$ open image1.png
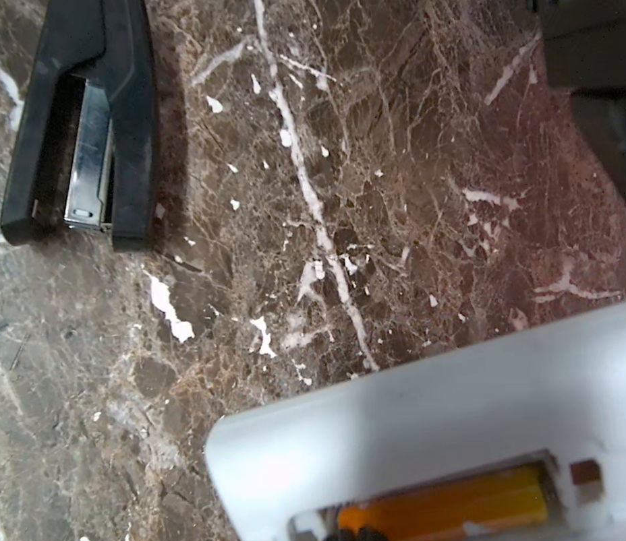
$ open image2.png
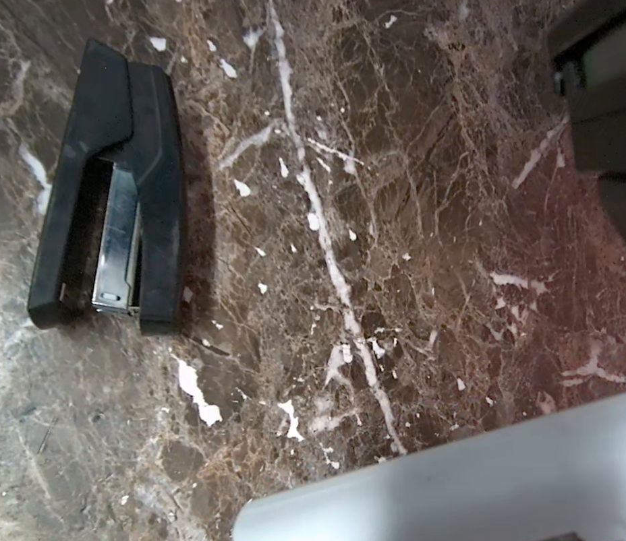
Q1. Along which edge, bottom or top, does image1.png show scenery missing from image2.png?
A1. Bottom.

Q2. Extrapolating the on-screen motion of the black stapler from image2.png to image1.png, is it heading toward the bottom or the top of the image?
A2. The top.

